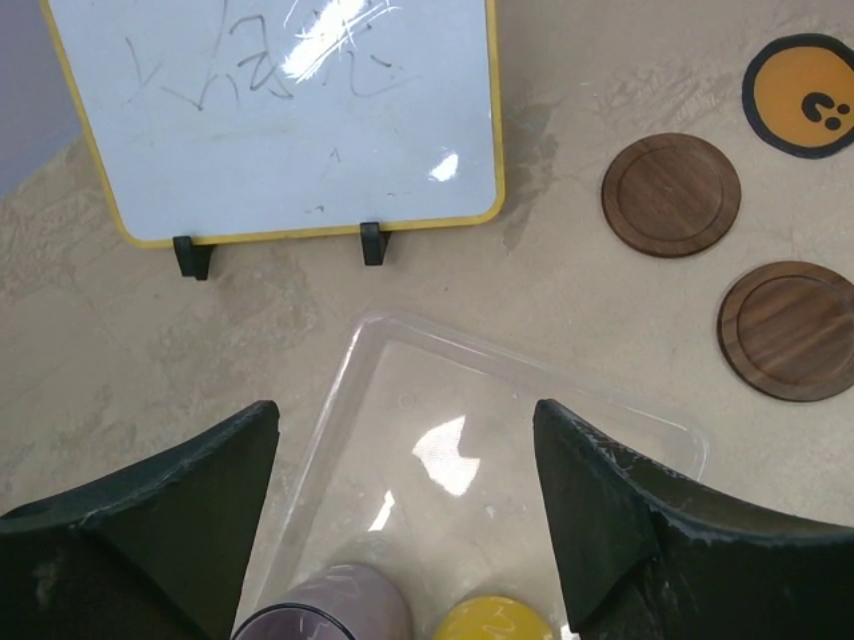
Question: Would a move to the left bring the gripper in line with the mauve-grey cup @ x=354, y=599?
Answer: Yes.

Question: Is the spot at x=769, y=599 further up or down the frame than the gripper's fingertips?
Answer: Down.

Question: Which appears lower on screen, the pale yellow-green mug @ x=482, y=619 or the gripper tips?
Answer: The pale yellow-green mug @ x=482, y=619.

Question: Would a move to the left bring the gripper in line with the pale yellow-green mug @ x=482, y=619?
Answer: No.

